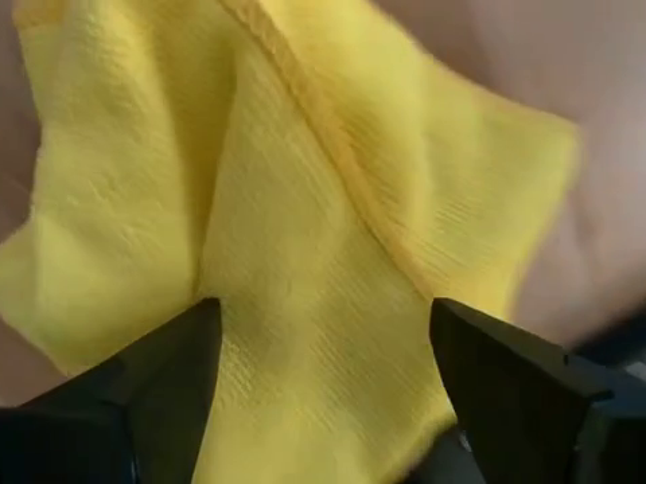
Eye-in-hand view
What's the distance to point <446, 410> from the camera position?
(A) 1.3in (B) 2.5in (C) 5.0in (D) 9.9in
(C) 5.0in
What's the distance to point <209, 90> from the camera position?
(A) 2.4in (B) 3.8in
(B) 3.8in
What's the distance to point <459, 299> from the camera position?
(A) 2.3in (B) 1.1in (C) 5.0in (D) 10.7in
(C) 5.0in
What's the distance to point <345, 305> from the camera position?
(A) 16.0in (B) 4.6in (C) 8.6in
(B) 4.6in
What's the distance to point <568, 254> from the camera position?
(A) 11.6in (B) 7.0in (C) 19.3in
(B) 7.0in
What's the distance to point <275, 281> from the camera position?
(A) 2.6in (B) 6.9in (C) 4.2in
(C) 4.2in
